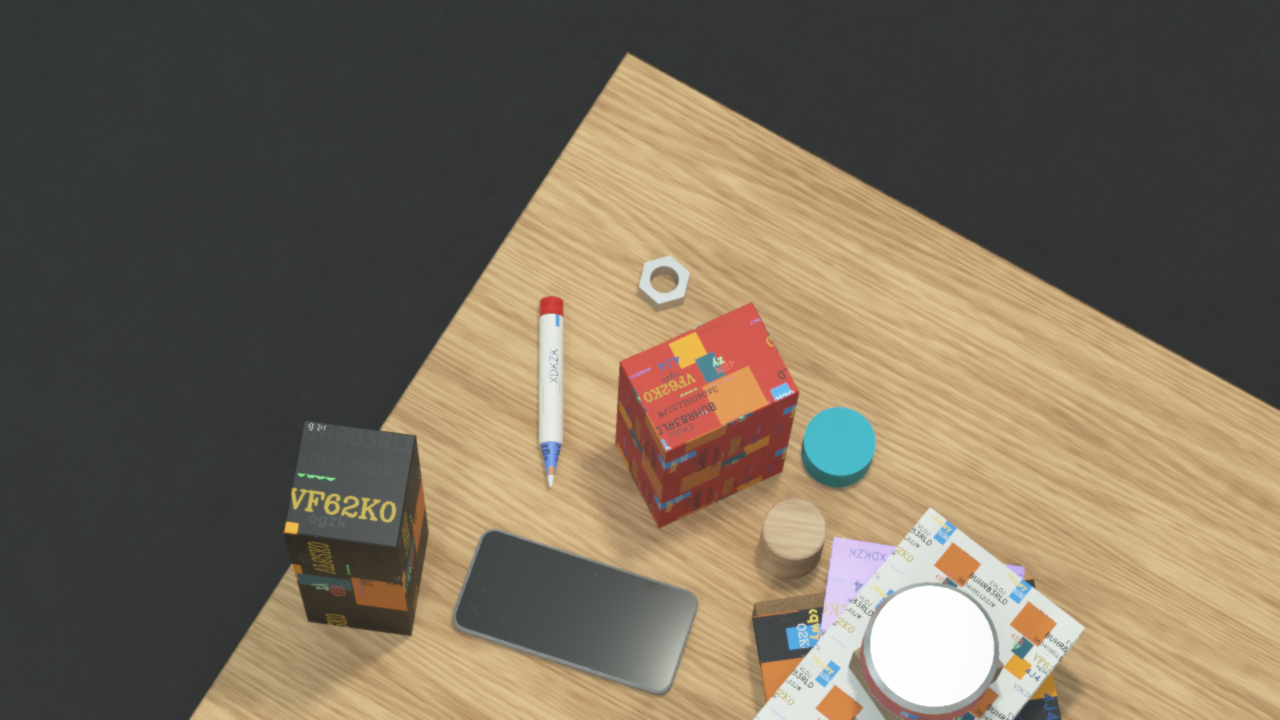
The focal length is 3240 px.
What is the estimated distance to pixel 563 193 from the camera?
2.292m

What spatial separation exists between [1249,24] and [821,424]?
1173mm

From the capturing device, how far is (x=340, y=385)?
10.044 ft

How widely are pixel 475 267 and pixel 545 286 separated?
0.843 meters

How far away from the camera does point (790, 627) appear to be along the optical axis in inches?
84.22

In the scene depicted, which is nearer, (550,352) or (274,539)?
(550,352)

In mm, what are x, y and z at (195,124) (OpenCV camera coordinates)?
(-432, -229, 3148)

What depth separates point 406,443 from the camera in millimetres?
2004

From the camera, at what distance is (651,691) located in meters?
2.165

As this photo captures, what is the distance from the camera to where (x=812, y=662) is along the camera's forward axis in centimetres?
209.5

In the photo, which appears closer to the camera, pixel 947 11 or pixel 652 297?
pixel 652 297

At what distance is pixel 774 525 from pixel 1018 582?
0.167 m

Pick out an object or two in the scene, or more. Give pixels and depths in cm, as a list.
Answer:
- marker (551, 381): 222.6 cm

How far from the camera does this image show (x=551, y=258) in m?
2.275

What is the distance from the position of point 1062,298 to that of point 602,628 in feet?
1.324

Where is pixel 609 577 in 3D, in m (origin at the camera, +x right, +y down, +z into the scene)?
(-0.021, 0.147, 2.189)

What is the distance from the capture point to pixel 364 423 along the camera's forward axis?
3.049 m
